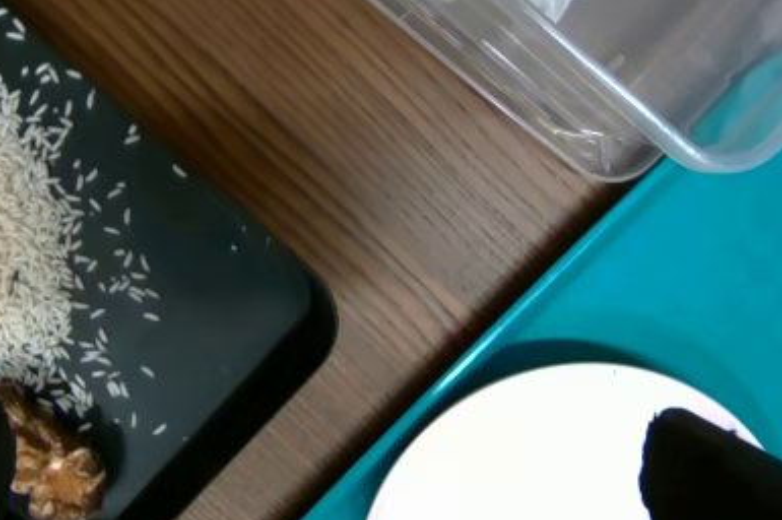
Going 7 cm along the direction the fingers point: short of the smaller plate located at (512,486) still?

yes

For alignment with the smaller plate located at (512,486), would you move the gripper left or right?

right

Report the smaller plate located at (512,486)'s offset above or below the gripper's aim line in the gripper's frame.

down 16.7 cm

